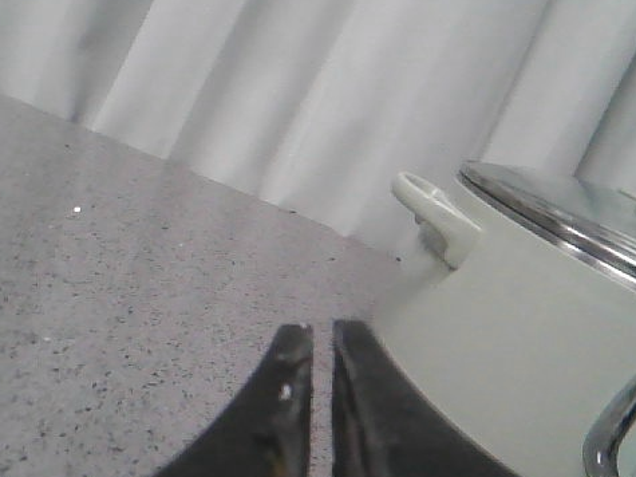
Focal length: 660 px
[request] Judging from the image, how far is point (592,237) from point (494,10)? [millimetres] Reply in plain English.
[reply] The direct distance between point (592,237) and point (494,10) works out to 390 mm.
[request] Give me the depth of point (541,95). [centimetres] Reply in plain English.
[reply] Point (541,95) has a depth from the camera of 68.1 cm.
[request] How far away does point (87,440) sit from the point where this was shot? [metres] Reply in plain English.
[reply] The camera sees point (87,440) at a depth of 0.264 m.
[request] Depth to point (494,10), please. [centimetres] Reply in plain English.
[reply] The range from the camera to point (494,10) is 61.7 cm.
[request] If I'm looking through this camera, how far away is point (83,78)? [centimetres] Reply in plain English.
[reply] Measured from the camera, point (83,78) is 63.4 cm away.
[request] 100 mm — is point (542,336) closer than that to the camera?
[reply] Nope
